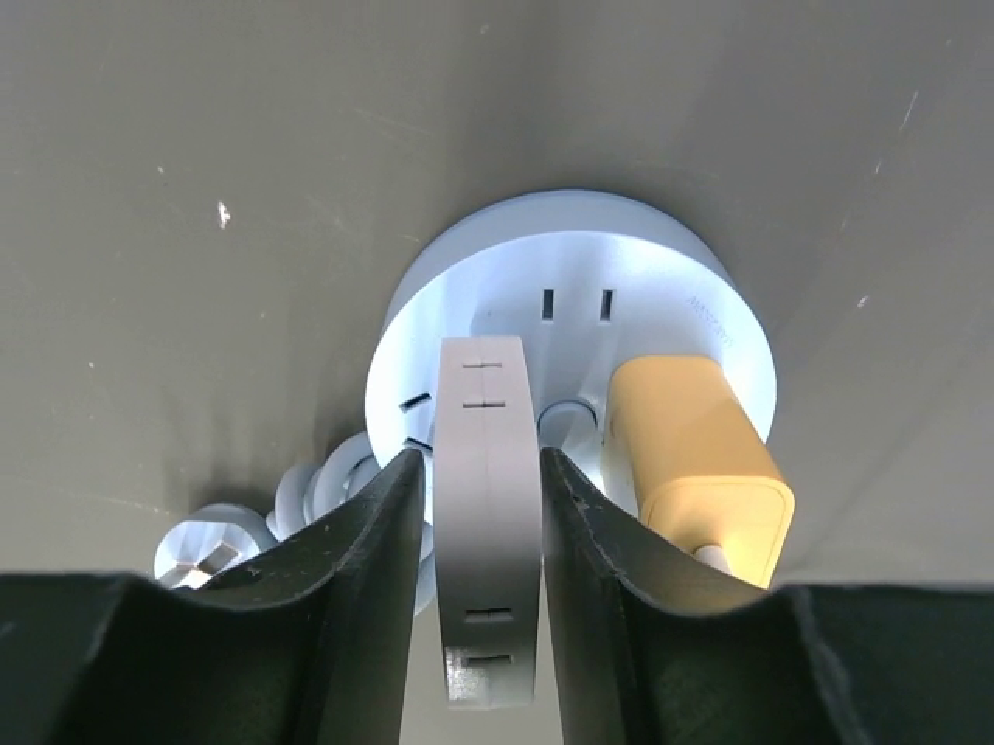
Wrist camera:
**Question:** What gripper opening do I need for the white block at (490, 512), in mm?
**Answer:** 17 millimeters

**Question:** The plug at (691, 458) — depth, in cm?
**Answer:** 11.0 centimeters

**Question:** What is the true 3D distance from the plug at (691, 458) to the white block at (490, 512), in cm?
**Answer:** 4.0 centimeters

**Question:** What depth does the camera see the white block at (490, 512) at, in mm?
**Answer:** 94 millimeters

